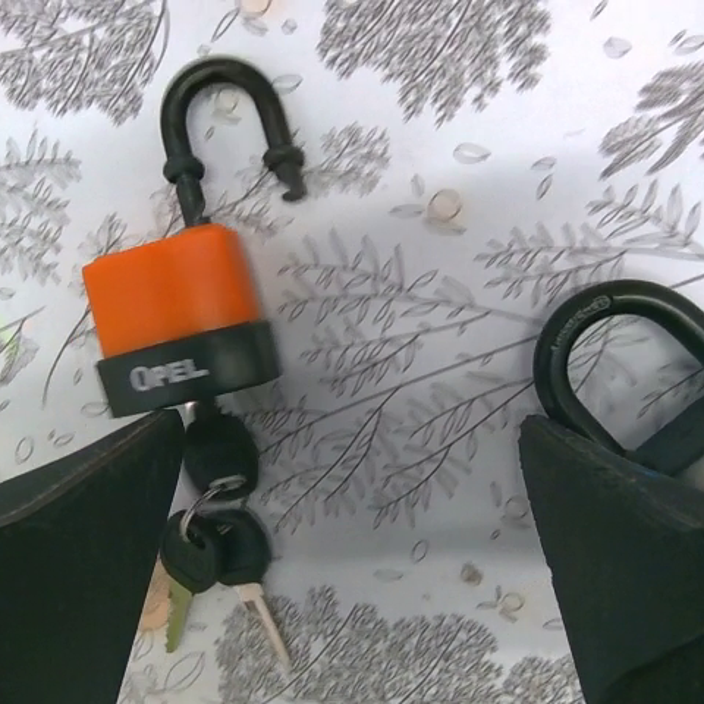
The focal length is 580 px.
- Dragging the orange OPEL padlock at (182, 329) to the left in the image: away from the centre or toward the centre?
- Away from the centre
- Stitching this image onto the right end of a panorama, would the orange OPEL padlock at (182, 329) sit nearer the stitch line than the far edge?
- Yes
